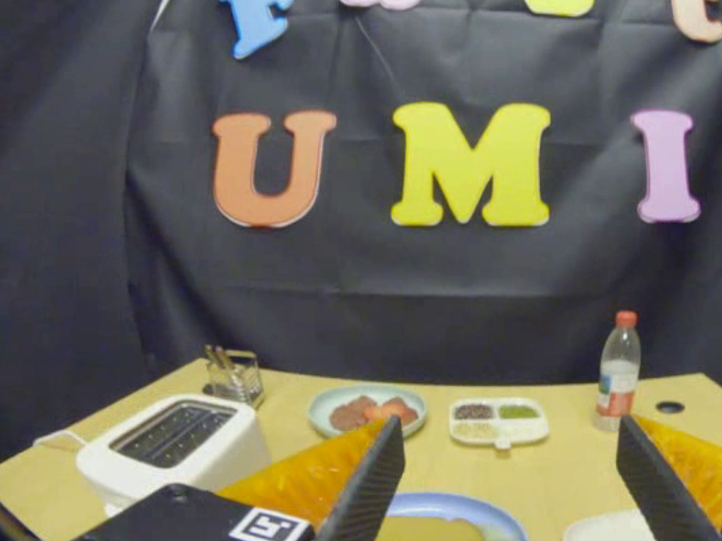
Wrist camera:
Operator: What distance separates the point at <441, 422> from the small metal rack at <234, 374>? Answer in cm.
Robot: 36.3cm
Operator: From the camera's viewpoint, is the small metal rack at <234, 374> closer in than the point at <434, 65>?
Robot: Yes
Operator: The point at <208, 381> is how far from the point at <297, 472>? Answer in cm.
Robot: Straight line: 85.3cm.
Operator: If I'm looking through this camera, how far away is the point at <297, 472>? Answer in cm.
Robot: Maybe 11.1cm.
Operator: From the camera's point of view, which is nearer: the point at <454, 310> or the point at <441, 422>?
Robot: That's the point at <441, 422>.
Operator: Estimate the camera's range to the point at <188, 188>. Answer in cm.
Robot: The camera is 102.3cm from the point at <188, 188>.
